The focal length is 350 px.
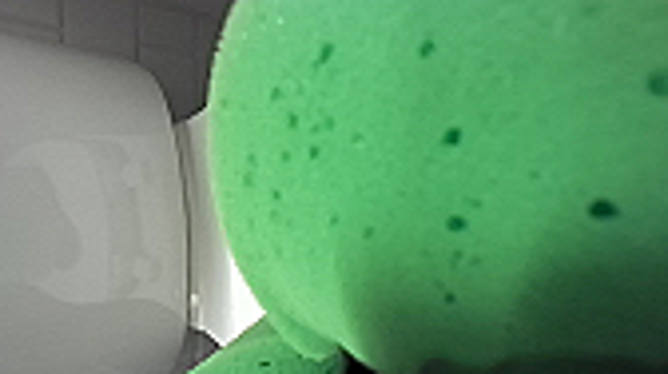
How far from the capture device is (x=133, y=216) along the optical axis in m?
0.324

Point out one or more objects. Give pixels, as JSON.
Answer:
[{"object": "sponge", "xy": [447, 181]}]

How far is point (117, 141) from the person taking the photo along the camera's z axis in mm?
327

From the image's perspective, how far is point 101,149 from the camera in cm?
31.9

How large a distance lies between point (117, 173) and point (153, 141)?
4.4cm

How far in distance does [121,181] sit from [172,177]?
45mm

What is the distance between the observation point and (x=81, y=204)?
1.003 ft

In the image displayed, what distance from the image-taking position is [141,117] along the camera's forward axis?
341 millimetres

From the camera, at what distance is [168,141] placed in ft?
1.132

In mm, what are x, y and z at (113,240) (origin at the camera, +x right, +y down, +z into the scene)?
(-193, 46, 317)

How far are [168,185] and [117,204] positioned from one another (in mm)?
48

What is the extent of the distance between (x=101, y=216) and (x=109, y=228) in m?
0.013

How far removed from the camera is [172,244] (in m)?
0.340

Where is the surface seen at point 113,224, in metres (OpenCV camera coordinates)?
(-0.193, 0.032, 0.316)

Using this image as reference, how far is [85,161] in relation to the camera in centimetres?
31.2
